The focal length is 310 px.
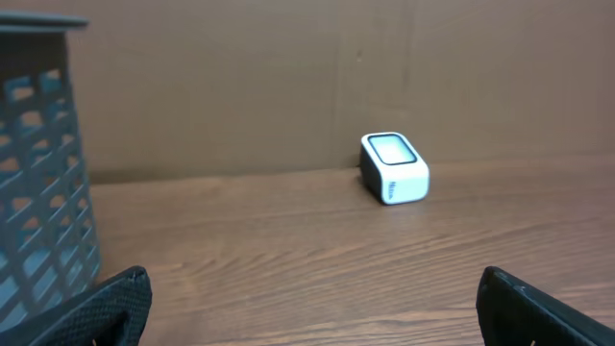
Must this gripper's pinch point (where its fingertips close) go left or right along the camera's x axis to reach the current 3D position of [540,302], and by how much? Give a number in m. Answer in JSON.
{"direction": "right", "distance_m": 0.053}

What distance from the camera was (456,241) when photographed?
0.44 m

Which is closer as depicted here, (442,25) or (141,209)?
(141,209)

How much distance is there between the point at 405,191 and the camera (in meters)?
0.53

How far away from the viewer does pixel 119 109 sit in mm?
556

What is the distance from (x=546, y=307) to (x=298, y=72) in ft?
1.85

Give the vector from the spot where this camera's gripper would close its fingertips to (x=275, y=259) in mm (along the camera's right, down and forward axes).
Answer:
(-42, 77, 307)

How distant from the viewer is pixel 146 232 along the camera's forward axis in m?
0.45

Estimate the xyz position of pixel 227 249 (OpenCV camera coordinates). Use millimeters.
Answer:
(-110, 102, 421)

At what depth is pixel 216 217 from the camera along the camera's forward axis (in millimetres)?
490

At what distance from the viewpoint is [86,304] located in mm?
69

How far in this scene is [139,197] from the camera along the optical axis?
543mm

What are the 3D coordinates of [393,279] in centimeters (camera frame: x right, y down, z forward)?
(10.2, 12.6, 37.4)

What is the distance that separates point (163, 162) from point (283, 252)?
1.115ft

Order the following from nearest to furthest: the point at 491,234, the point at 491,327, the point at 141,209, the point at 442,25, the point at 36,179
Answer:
the point at 491,327, the point at 36,179, the point at 491,234, the point at 141,209, the point at 442,25

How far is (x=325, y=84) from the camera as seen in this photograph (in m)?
0.60

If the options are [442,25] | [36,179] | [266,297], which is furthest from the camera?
[442,25]

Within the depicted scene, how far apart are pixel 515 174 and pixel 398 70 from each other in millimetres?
333

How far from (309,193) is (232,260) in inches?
8.22

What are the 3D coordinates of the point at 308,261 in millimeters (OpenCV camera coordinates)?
(0, 113, 401)

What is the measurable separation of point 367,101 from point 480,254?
1.143ft

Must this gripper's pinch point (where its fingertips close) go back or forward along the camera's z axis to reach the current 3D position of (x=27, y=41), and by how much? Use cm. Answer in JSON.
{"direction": "forward", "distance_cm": 11.1}

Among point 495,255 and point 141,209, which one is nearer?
point 495,255

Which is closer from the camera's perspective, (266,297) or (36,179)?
(36,179)

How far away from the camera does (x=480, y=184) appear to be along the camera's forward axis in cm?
61.3

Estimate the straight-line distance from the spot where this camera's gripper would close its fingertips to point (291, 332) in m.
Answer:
0.24

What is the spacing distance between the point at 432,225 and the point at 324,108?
0.30 meters
